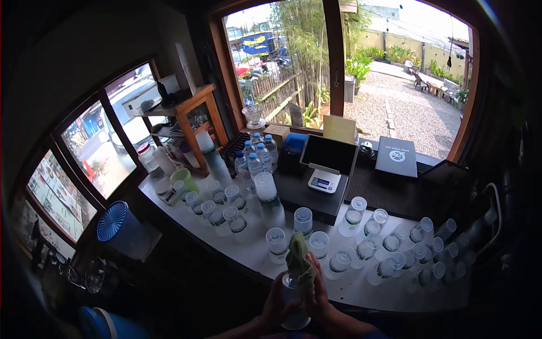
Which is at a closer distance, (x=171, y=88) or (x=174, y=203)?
(x=174, y=203)

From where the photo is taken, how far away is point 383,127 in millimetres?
2935

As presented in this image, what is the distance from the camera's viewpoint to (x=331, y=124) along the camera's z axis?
2.480ft

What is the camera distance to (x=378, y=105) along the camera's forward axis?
3.674 meters

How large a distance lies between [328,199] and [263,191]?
28.7cm

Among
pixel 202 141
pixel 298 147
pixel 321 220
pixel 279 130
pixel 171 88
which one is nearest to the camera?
pixel 321 220

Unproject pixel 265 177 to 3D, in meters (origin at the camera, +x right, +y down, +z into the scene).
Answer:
(-0.013, 0.038, 0.527)

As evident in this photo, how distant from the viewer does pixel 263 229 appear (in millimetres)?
668

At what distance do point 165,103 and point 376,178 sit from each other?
1195 millimetres

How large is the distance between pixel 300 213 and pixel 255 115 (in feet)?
1.967

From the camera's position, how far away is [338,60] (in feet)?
2.147

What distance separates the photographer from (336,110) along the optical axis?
0.835 m

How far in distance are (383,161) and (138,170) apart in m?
1.659

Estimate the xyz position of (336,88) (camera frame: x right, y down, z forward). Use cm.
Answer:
(33.3, -38.3, 76.1)

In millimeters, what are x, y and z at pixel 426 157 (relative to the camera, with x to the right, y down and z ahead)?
(955, -43, 730)

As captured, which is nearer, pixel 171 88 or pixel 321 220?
pixel 321 220

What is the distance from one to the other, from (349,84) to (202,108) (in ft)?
12.763

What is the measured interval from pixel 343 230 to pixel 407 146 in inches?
26.07

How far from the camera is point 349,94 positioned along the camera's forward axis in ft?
12.507

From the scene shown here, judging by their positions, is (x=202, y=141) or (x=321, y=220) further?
(x=202, y=141)

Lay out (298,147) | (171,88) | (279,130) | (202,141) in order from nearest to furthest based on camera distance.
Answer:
(202,141), (298,147), (279,130), (171,88)

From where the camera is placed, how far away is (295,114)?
1081mm

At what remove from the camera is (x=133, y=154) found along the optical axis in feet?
3.493
